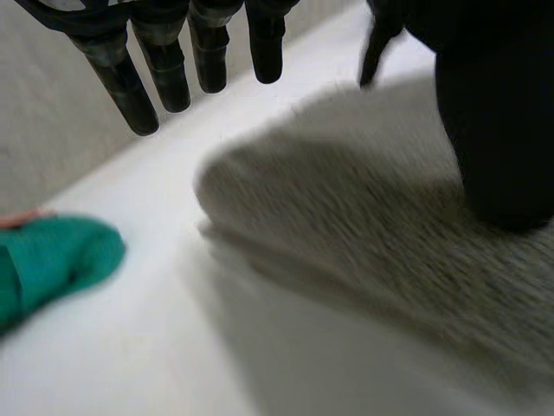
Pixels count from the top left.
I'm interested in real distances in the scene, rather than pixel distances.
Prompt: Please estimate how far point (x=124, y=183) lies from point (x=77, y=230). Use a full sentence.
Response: The 3D distance between point (x=124, y=183) and point (x=77, y=230) comes to 19.4 cm.

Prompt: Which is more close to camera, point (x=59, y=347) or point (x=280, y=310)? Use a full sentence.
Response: For point (x=59, y=347) versus point (x=280, y=310), closer to the camera is point (x=280, y=310).

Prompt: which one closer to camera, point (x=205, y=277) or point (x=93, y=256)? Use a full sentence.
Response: Comparing how far point (x=205, y=277) and point (x=93, y=256) are from the camera, the nearer is point (x=205, y=277).

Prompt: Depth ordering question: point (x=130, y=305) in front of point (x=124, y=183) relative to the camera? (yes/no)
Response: yes

